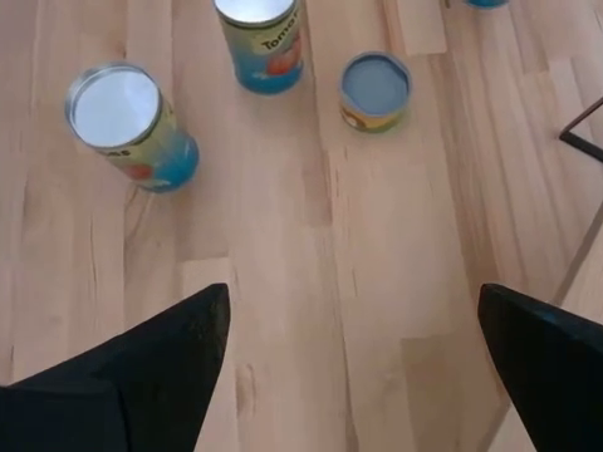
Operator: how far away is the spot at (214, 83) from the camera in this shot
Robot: Approx. 40.5 cm.
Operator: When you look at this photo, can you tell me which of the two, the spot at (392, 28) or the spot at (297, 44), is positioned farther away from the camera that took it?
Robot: The spot at (392, 28).
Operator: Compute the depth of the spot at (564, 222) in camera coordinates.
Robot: Approx. 35.3 cm.
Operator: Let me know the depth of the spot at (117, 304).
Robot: Approx. 35.9 cm.
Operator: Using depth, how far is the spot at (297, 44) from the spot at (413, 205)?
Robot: Approx. 17.4 cm.
